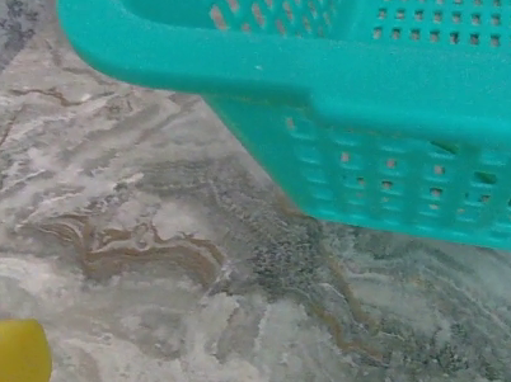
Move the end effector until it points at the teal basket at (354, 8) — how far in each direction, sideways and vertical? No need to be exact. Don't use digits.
Right twenty-nine millimetres / up thirty-four millimetres.
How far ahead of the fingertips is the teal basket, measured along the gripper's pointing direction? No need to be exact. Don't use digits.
One hundred ninety-one millimetres.
